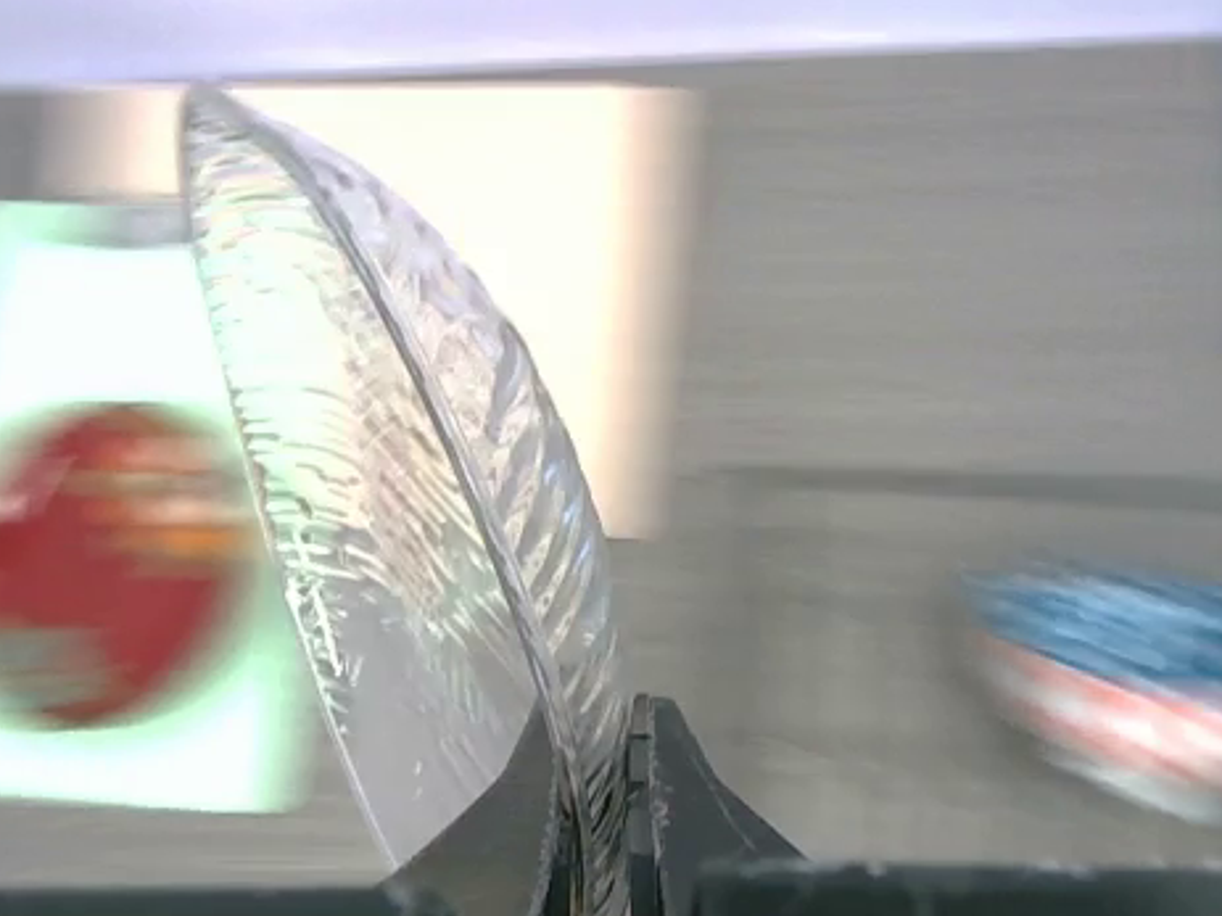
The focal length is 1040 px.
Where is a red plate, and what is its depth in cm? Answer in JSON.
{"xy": [114, 545], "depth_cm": 49.5}
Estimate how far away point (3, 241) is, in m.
0.565
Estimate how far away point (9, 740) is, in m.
0.485
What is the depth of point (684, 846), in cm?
9.0
